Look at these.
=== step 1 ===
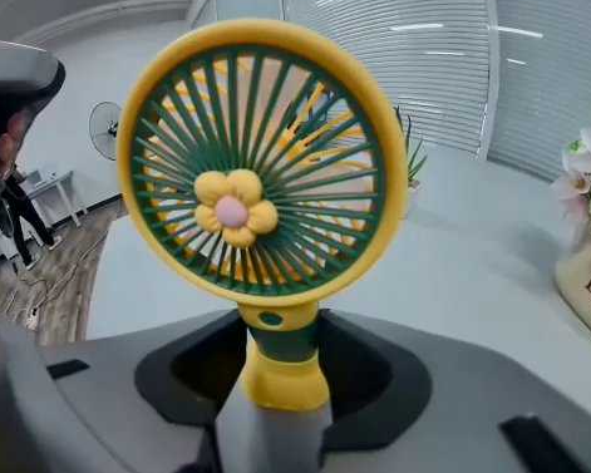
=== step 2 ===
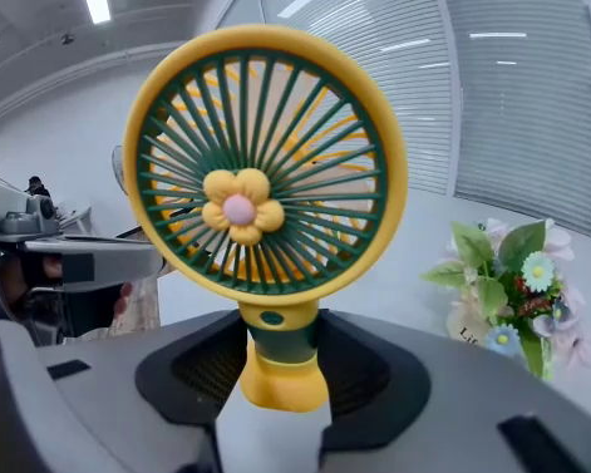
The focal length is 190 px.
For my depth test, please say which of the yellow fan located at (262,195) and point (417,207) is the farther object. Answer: Probably point (417,207).
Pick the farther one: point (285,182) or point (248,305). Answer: Looks like point (248,305).
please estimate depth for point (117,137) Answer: Estimated at 189.8 centimeters.
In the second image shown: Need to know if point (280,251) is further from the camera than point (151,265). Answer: no
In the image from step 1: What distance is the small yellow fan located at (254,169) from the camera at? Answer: Approximately 6.4 centimeters.
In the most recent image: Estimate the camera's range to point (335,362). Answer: Maybe 8.8 centimeters.
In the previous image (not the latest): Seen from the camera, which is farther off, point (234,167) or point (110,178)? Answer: Point (110,178) is the more distant one.
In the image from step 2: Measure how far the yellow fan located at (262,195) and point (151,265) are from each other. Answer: I get 11.6 centimeters.
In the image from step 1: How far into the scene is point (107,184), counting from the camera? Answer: The camera is 198.4 centimeters from point (107,184).
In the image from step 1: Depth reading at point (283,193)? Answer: Estimated at 6.7 centimeters.
